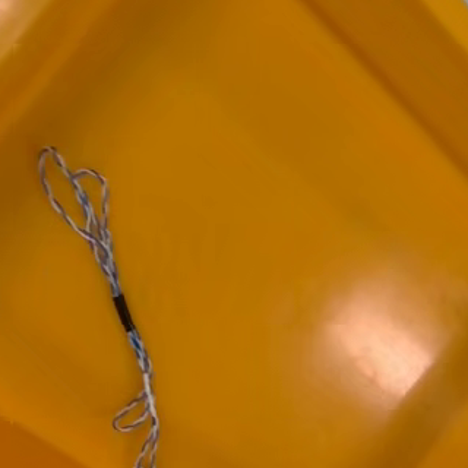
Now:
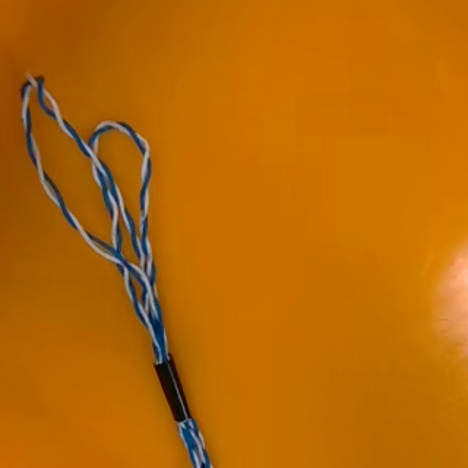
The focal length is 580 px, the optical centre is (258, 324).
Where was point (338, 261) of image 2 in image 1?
[208, 236]
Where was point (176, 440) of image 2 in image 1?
[127, 346]
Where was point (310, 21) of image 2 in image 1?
[182, 119]
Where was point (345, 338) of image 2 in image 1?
[216, 278]
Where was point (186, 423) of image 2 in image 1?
[132, 332]
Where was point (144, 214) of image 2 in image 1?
[104, 215]
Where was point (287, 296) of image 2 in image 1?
[183, 256]
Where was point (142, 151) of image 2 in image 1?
[102, 183]
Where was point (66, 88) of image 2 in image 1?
[62, 153]
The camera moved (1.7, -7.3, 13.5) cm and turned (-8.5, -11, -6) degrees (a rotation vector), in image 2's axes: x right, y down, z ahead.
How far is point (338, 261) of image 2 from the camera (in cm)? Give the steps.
Match in image 1: (208, 236)
Lens distortion: small
With the camera's turn undone = (208, 236) rotated by (8.5, 11, 6) degrees = (334, 146)
Disparity in y = 146 − 261 = -115 px
Pixels from centre = 146 − 324 = -178 px
Depth = (focal length × move down − pixels from centre × move ahead) ÷ disparity = (580 × (-7.3) − (-178) × 13.5) ÷ (-115) = (-4234 − (-2403)) ÷ (-115) = -1831 ÷ (-115) = 15.9 cm
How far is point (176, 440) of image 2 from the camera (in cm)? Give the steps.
Match in image 1: (127, 346)
Lens distortion: small
With the camera's turn undone = (127, 346) rotated by (8.5, 11, 6) degrees = (243, 252)
Disparity in y = 252 − 440 = -188 px
Pixels from centre = 252 − 324 = -72 px
Depth = (focal length × move down − pixels from centre × move ahead) ÷ disparity = (580 × (-7.3) − (-72) × 13.5) ÷ (-188) = (-4234 − (-972)) ÷ (-188) = -3262 ÷ (-188) = 17.4 cm
